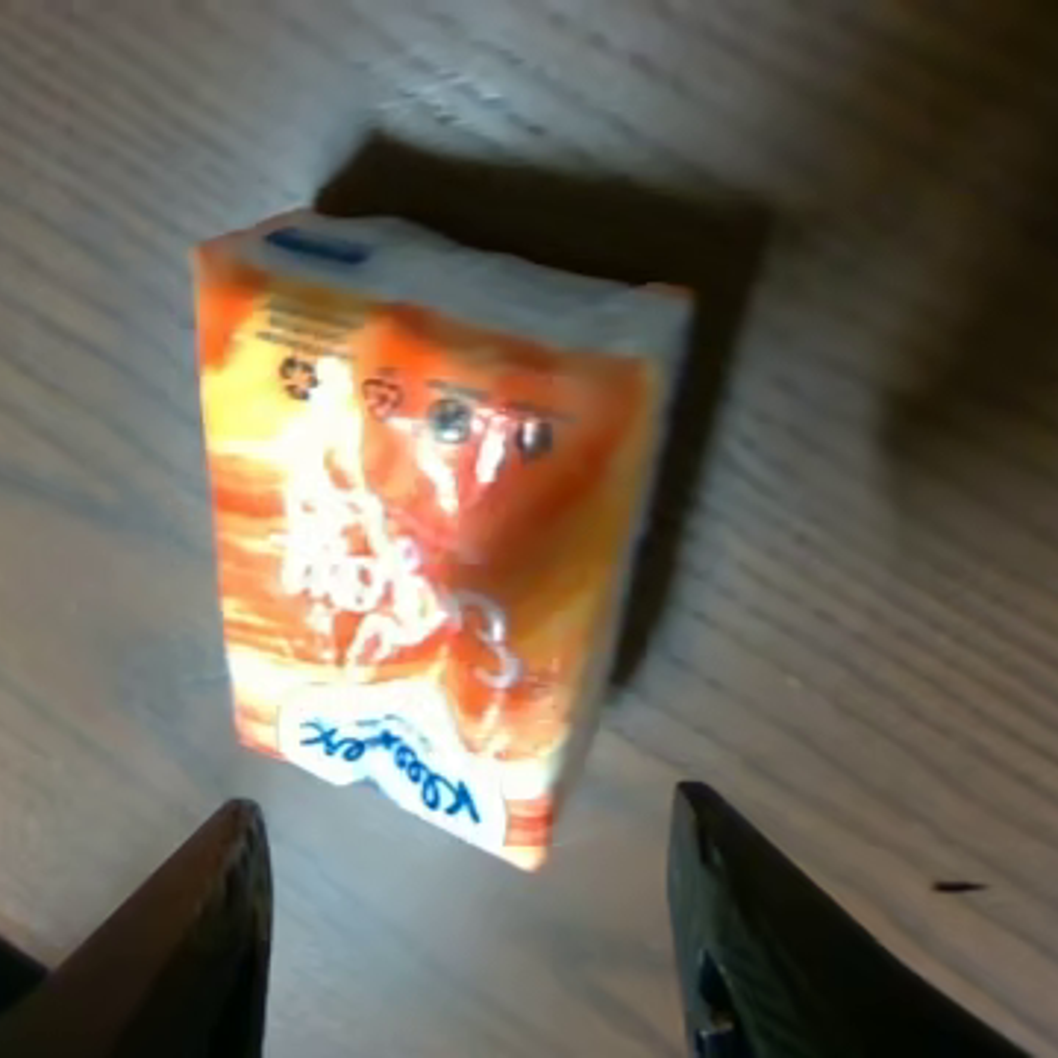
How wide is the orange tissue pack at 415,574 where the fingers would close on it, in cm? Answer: Best guess: 4.7 cm.
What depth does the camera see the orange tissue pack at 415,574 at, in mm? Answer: Roughly 101 mm from the viewpoint.
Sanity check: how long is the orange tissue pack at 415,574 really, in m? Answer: I'd guess 0.068 m.
